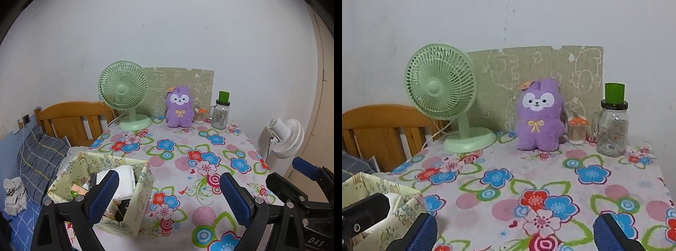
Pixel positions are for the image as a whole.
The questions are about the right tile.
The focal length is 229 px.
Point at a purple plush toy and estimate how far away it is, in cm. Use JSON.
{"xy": [538, 118], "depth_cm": 61.8}
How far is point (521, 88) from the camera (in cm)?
67.7
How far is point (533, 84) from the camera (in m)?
0.670
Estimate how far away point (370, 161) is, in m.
1.032
